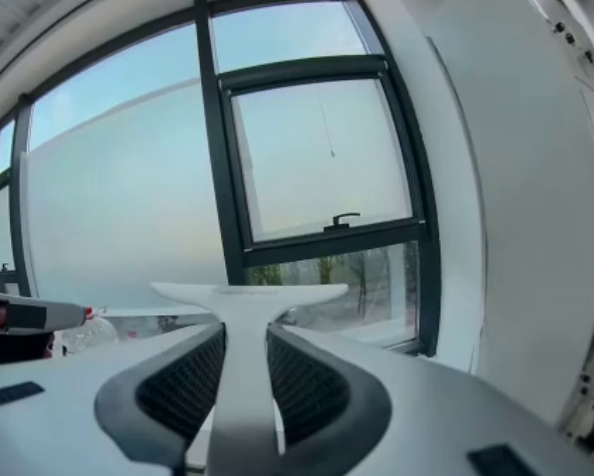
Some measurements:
Q: Depth of the point at (294, 255) from the viewer? Give it in cm. Digits only.
A: 95.1
Q: I'm wondering how far the point at (159, 182) is from the point at (430, 117). Give it in cm. Digits only.
A: 129.2
Q: depth of the point at (220, 269)
Give it in cm. Digits only.
A: 92.6
